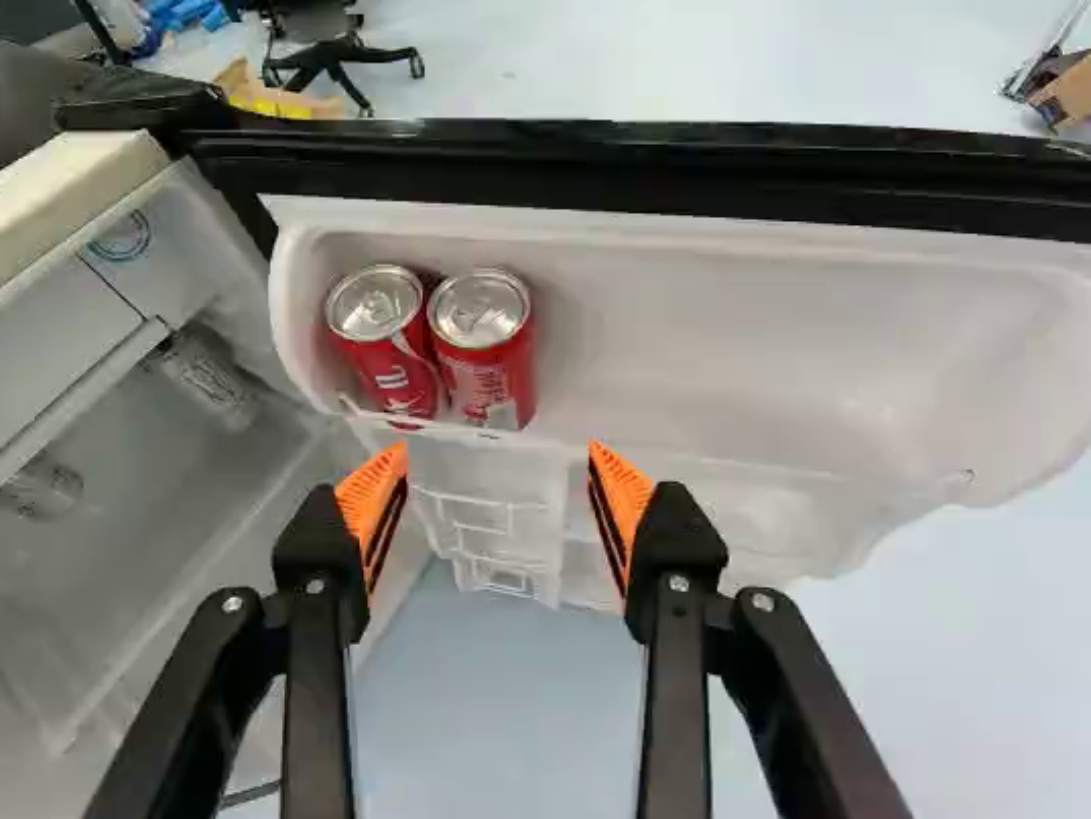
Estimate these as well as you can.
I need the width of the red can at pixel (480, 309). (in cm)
5.2 cm
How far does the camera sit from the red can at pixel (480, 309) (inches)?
10.0 in
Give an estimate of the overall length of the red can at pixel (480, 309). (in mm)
93 mm
